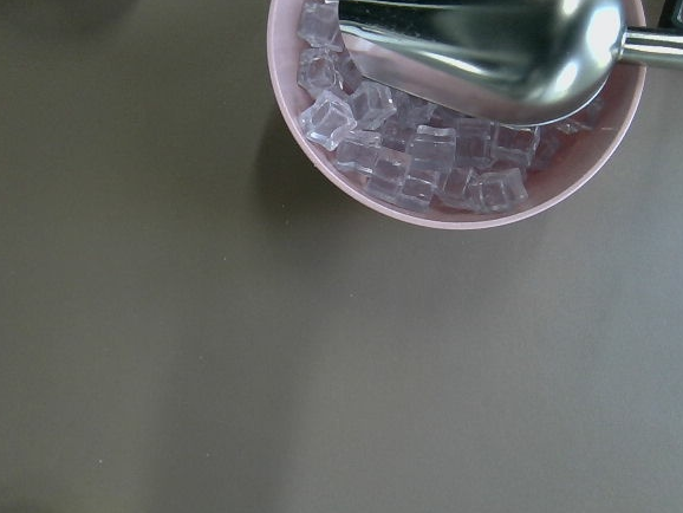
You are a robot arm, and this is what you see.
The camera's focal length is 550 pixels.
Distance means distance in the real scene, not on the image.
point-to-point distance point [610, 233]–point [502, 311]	0.092 meters.
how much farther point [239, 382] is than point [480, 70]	0.086 meters.
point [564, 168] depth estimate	0.308 meters.
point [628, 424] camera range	0.364 meters.
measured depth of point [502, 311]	0.370 meters.
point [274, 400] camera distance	0.368 meters.
